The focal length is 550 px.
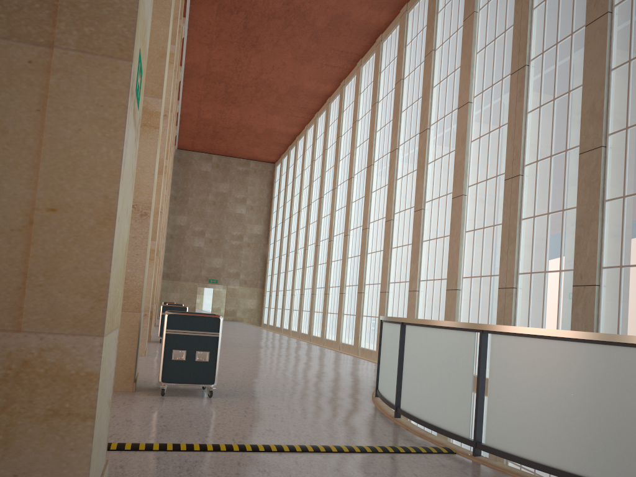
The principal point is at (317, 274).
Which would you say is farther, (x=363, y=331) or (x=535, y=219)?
(x=363, y=331)

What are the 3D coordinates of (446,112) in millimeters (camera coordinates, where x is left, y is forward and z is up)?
(-5245, 22367, 6610)

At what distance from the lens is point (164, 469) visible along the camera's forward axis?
572 centimetres

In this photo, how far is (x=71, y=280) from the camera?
3953 mm

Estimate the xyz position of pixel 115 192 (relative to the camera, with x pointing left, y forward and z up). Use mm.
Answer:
(1493, 4059, 603)

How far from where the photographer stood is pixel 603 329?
13.4 m

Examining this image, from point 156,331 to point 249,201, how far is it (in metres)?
31.8

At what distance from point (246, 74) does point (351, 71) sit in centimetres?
726

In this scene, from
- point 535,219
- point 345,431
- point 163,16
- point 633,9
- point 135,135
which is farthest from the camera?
point 535,219

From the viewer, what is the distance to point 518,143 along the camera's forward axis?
17203 millimetres

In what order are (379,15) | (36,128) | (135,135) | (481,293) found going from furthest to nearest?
(379,15) > (481,293) > (135,135) > (36,128)

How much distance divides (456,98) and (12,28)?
20039 millimetres

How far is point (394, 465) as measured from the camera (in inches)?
259

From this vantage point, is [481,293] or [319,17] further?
[319,17]

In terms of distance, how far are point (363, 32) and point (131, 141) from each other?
28.9 metres

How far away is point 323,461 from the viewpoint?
6.52m

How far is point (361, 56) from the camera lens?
33352 mm

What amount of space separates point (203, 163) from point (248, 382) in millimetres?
48268

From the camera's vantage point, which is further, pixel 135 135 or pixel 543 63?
pixel 543 63

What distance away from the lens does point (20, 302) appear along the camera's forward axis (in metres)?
3.88

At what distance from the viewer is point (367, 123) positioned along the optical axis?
31789 mm

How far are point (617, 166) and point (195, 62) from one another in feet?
96.9

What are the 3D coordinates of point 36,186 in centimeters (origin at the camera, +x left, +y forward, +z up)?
(202, 394, 63)
